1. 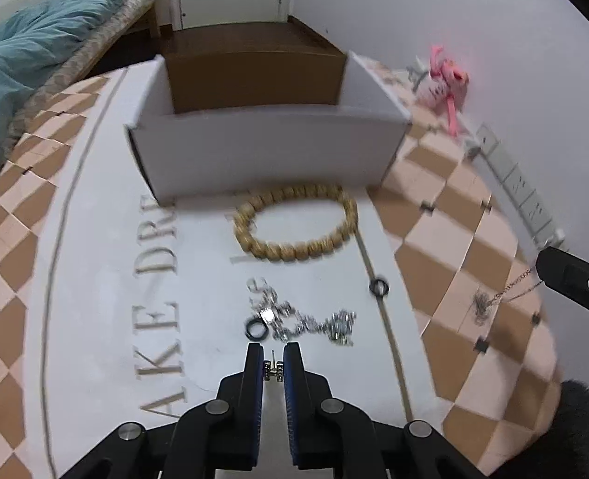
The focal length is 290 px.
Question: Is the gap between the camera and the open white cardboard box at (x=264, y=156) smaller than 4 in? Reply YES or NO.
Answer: NO

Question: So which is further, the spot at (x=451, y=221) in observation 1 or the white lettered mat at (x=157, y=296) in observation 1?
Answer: spot at (x=451, y=221) in observation 1

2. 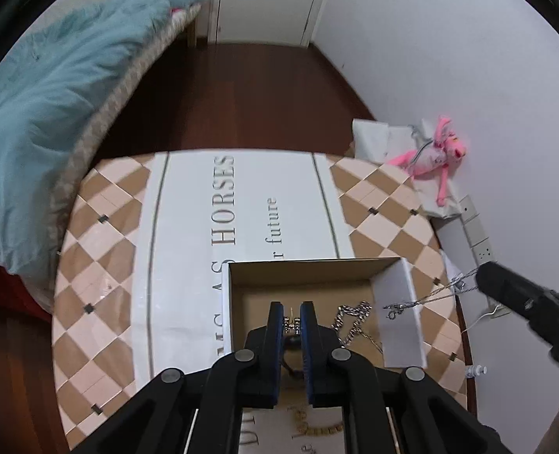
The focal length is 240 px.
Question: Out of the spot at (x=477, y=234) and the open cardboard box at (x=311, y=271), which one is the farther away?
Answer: spot at (x=477, y=234)

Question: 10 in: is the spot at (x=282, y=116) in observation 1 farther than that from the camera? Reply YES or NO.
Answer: NO

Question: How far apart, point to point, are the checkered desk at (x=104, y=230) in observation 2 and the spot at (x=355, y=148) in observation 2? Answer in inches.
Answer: 34.2

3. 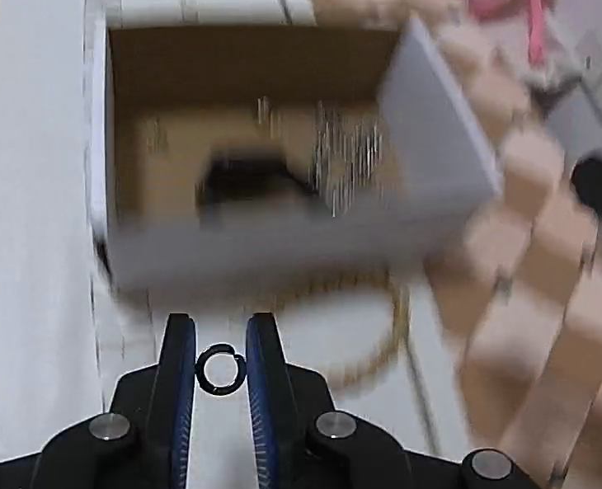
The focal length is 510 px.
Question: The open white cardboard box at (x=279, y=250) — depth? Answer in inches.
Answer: 8.7

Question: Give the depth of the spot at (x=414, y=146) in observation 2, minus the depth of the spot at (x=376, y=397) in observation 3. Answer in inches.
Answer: 23.2

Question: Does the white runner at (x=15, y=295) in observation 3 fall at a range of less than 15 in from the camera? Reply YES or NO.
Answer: YES

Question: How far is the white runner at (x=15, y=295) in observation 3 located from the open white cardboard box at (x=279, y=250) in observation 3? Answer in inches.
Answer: 5.1

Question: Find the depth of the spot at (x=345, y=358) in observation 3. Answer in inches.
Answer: 9.7

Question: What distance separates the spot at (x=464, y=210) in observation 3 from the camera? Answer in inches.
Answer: 9.1

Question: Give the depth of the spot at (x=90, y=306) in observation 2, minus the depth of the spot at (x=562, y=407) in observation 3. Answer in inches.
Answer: -2.3

